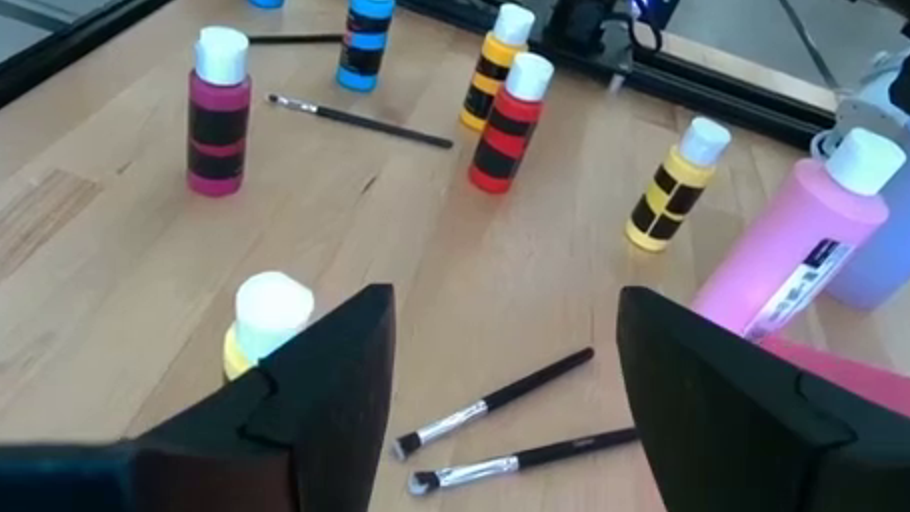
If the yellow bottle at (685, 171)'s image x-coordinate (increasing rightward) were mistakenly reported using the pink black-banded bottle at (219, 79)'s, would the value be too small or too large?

Too small.

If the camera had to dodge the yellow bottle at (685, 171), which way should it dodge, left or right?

Left.

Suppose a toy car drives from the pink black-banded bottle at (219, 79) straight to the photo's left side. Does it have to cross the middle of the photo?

No.

